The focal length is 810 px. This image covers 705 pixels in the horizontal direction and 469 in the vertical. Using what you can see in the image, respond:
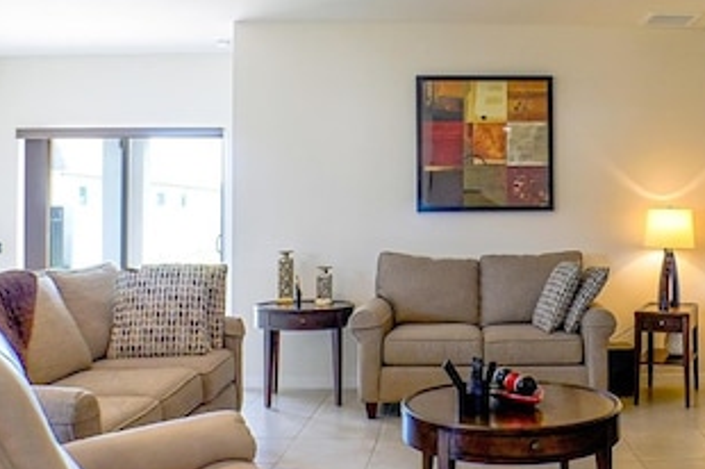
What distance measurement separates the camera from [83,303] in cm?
423

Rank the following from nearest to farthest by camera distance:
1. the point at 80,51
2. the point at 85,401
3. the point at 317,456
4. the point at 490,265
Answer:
the point at 85,401 < the point at 317,456 < the point at 490,265 < the point at 80,51

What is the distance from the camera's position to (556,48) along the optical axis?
550 cm

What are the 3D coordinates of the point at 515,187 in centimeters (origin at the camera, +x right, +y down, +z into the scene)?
(113, -32, 552)

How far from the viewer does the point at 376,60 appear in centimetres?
565

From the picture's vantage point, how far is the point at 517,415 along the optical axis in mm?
3072

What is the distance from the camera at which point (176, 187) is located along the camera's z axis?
7.32m

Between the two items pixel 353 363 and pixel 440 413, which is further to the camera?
pixel 353 363

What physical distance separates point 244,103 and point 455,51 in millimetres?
1500

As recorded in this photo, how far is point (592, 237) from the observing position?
5487 millimetres

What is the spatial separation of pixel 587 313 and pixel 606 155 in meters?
1.40

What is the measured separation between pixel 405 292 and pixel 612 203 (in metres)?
1.59

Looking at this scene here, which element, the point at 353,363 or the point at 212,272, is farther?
the point at 353,363

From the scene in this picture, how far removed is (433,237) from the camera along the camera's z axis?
5.64 meters

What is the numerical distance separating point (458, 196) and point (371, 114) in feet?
2.72

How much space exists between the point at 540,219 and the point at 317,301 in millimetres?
1625

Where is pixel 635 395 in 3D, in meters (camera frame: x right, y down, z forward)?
(1.79, 1.02, 4.94)

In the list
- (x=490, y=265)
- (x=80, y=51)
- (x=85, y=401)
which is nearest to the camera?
(x=85, y=401)

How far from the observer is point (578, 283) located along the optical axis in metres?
4.79

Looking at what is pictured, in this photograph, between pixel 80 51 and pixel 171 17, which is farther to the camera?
pixel 80 51

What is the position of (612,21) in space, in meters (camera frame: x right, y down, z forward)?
(1.78, -1.46, 5.30)

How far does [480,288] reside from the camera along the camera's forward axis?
5.28 m

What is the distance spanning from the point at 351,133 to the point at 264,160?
62cm
